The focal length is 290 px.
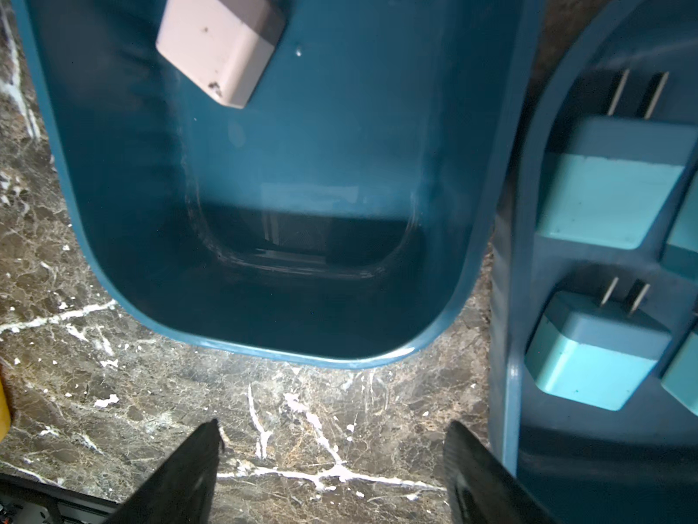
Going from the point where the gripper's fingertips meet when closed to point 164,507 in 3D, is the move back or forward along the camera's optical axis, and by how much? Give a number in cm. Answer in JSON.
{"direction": "back", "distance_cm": 3.4}

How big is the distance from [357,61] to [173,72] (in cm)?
9.8

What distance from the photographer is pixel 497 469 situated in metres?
0.07

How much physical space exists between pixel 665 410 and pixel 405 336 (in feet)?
0.58

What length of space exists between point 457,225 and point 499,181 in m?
0.03

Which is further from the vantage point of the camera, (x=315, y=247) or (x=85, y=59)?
(x=315, y=247)

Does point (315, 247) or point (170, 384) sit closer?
point (315, 247)

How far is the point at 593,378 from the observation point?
0.15 m

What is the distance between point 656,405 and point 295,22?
276mm

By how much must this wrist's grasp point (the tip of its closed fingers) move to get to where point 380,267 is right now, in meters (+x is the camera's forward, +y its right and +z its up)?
(0.081, 0.025, 0.049)

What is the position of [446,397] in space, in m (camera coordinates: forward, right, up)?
(0.200, 0.064, -0.084)

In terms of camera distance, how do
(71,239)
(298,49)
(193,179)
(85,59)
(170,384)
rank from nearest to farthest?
1. (85,59)
2. (298,49)
3. (193,179)
4. (71,239)
5. (170,384)

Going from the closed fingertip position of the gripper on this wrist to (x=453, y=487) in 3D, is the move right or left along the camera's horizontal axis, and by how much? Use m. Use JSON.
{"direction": "right", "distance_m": 0.037}

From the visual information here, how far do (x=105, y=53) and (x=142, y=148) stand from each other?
37 millimetres

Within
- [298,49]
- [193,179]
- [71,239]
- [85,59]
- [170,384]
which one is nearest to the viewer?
[85,59]

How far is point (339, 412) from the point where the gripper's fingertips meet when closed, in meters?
0.13

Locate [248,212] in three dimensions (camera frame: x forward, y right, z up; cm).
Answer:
(17.6, -6.2, 2.8)

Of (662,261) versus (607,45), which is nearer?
(607,45)

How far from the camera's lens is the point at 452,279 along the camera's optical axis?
0.377 ft

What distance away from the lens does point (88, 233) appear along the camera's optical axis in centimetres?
11.8

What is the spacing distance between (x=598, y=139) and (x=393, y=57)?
9.0 centimetres

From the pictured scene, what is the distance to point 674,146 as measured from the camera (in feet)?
0.39

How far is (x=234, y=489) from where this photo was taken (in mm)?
262

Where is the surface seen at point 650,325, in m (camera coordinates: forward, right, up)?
(0.146, 0.138, -0.027)

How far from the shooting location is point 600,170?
12.2cm

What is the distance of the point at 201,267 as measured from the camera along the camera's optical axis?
0.562ft

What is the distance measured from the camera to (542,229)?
13.4cm
